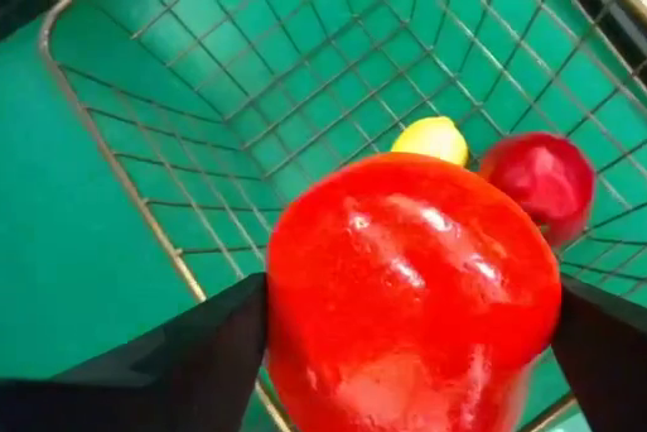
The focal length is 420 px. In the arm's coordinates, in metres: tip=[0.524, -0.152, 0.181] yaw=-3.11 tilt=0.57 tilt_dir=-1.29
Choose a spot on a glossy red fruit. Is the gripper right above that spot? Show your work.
Glossy red fruit: at (410, 297)
Spot straight below the gripper: (418, 297)
Error right in the image ≈ 0.000 m
Error up in the image ≈ -0.001 m
Image right, in the arm's axes = (cos(yaw), sin(yaw)) = (cos(-3.11), sin(-3.11)) = (-1.000, -0.032)
Image up, in the arm's axes = (-sin(yaw), cos(yaw)) = (0.032, -1.000)
Move = error right * image right + error up * image up = 0.000 * (-1.000, -0.032) + (-0.001) * (0.032, -1.000) = (0.000, 0.001) m
New position = tip + move = (0.524, -0.152) + (0.000, 0.001) = (0.524, -0.151) m
Distance to move = sqrt(0.000^2 + 0.001^2) = 0.001 m
Lined up (within 0.02 m)? 0.001 < 0.02, so yes
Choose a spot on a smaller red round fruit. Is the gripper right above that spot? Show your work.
Smaller red round fruit: at (540, 180)
Spot straight below the gripper: (418, 297)
Error right in the image ≈ 0.058 m
Error up in the image ≈ 0.062 m
Image right, in the arm's axes = (cos(yaw), sin(yaw)) = (cos(-3.11), sin(-3.11)) = (-1.000, -0.032)
Image up, in the arm's axes = (-sin(yaw), cos(yaw)) = (0.032, -1.000)
Move = error right * image right + error up * image up = 0.058 * (-1.000, -0.032) + 0.062 * (0.032, -1.000) = (-0.056, -0.064) m
New position = tip + move = (0.524, -0.152) + (-0.056, -0.064) = (0.468, -0.216) m
Distance to move = sqrt((-0.056)^2 + (-0.064)^2) = 0.085 m
Lined up (within 0.02 m)? 0.085 >= 0.02, so no
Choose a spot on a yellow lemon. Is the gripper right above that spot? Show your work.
Yellow lemon: at (431, 139)
Spot straight below the gripper: (418, 297)
Error right in the image ≈ 0.002 m
Error up in the image ≈ 0.096 m
Image right, in the arm's axes = (cos(yaw), sin(yaw)) = (cos(-3.11), sin(-3.11)) = (-1.000, -0.032)
Image up, in the arm's axes = (-sin(yaw), cos(yaw)) = (0.032, -1.000)
Move = error right * image right + error up * image up = 0.002 * (-1.000, -0.032) + 0.096 * (0.032, -1.000) = (0.001, -0.096) m
New position = tip + move = (0.524, -0.152) + (0.001, -0.096) = (0.525, -0.248) m
Distance to move = sqrt(0.001^2 + (-0.096)^2) = 0.096 m
Lined up (within 0.02 m)? 0.096 >= 0.02, so no
